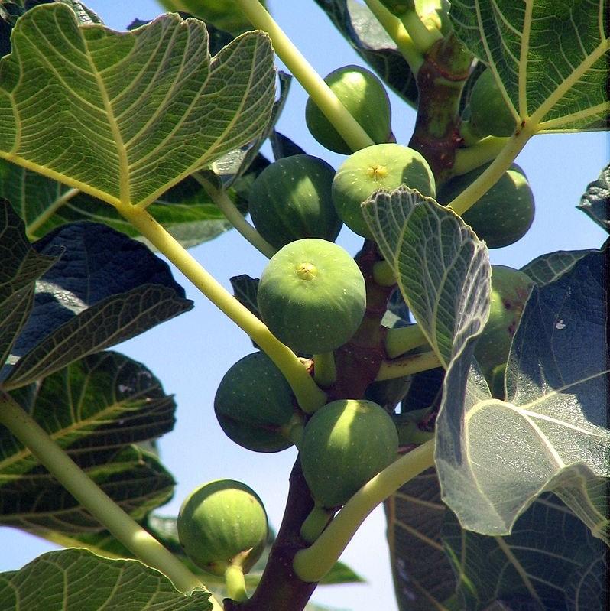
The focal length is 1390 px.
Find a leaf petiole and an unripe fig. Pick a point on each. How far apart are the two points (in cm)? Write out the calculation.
Leaf petiole: pixel (230, 308), depth ≈ 51.9 cm
Unripe fig: pixel (312, 296), depth ≈ 49.6 cm
Difference in the image plane ≈ 3.1 cm
Depth difference = 51.9 − 49.6 = 2.3 cm
Total distance = √(difference in the image plane² + depth difference²) = √(3.1² + 2.3²) = 3.9 cm
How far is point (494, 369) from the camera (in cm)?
55.9
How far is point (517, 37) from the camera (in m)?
0.533
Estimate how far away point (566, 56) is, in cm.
53.5
